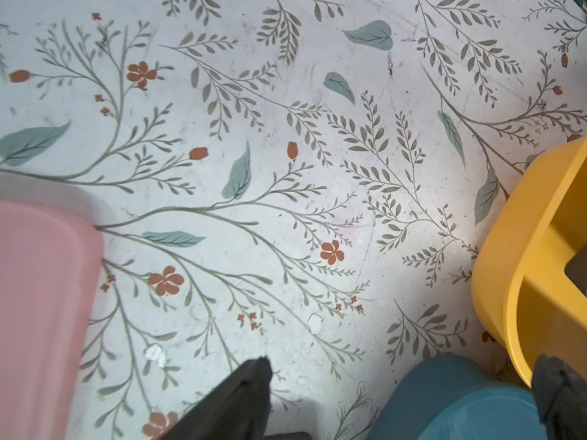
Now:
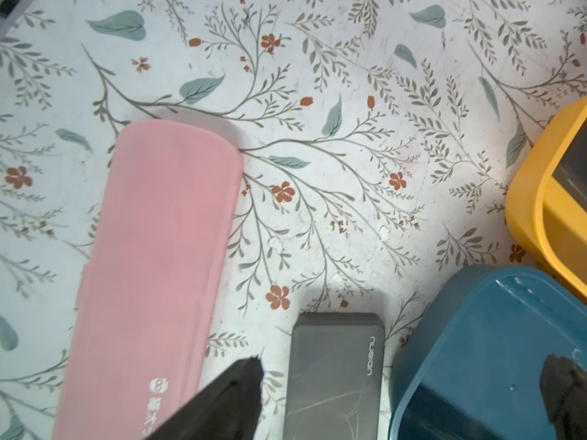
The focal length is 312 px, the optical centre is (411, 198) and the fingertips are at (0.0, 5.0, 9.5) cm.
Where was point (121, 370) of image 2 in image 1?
out of view
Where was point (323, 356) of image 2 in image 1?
out of view
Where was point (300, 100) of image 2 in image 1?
[188, 152]
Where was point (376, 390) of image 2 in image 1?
out of view
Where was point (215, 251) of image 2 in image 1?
[50, 381]
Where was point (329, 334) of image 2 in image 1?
out of view
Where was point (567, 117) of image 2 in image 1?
[548, 170]
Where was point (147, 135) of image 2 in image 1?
out of view
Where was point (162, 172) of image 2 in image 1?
out of view
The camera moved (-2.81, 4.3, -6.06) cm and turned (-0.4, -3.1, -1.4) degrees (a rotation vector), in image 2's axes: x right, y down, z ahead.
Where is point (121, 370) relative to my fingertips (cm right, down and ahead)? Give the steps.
In image 1: out of view, so can't triangulate
Depth ≈ 20.4 cm
Right of the camera ≈ -19.0 cm
Down from the camera ≈ 10.6 cm
From the fingertips = (right, down, depth) - fingertips = (-19.0, 10.6, 20.4) - (0.0, 5.0, 9.5) = (-19.0, 5.6, 10.9) cm
Between the fingers? no
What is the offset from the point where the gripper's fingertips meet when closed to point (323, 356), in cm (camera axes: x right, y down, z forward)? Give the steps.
In image 1: out of view, so can't triangulate
Depth ≈ 22.1 cm
Right of the camera ≈ -6.2 cm
Down from the camera ≈ 10.4 cm
From the fingertips = (right, down, depth) - fingertips = (-6.2, 10.4, 22.1) - (0.0, 5.0, 9.5) = (-6.2, 5.4, 12.6) cm
Between the fingers? no
